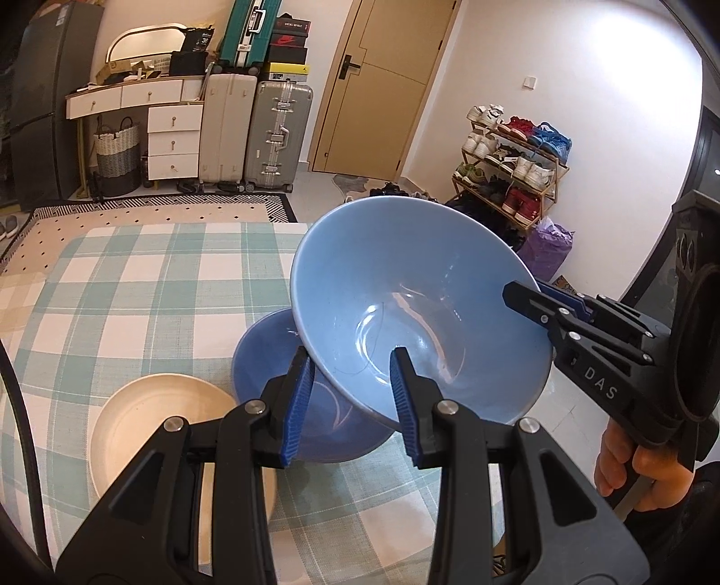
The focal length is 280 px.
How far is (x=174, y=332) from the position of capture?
0.345 meters

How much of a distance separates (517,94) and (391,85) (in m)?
1.065

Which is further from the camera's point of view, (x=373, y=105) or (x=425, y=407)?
(x=373, y=105)

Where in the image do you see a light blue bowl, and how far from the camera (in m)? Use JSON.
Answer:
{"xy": [405, 288], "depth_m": 0.225}

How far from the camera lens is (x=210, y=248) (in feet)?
1.668

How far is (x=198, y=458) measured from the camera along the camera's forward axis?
0.061 m

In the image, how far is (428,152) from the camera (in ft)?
7.613

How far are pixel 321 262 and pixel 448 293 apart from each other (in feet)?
0.370

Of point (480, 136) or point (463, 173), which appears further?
point (463, 173)

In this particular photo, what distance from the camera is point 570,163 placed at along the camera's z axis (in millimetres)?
1137

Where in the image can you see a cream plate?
[149, 428]

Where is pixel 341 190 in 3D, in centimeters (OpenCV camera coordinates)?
(-8.5, -70.0, 207.1)

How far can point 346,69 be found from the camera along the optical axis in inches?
67.44

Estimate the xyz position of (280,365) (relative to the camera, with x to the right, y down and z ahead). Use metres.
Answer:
(-0.087, 0.102, 0.318)

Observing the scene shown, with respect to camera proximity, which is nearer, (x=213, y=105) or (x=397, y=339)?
(x=397, y=339)

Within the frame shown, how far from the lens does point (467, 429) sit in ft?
0.212

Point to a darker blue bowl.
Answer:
[333, 423]

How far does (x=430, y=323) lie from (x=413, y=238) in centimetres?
7.1

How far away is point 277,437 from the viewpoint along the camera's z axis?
69 millimetres

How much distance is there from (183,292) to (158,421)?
0.232 m

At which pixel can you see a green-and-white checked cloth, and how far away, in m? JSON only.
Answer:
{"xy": [135, 293], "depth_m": 0.368}
